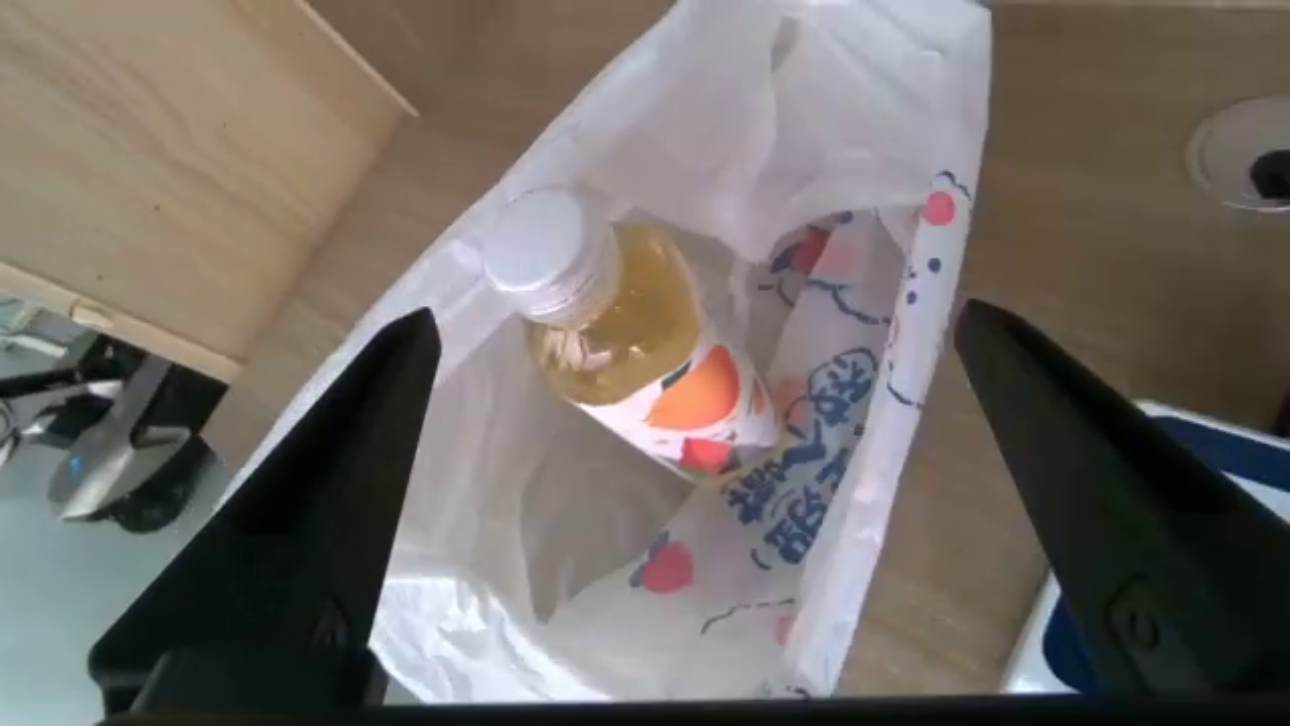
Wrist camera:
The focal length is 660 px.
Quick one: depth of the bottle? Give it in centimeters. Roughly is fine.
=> About 22 cm.
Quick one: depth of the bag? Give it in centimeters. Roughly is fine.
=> About 32 cm.
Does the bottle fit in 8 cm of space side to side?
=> Yes.
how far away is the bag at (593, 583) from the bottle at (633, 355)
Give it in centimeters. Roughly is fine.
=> About 15 cm.
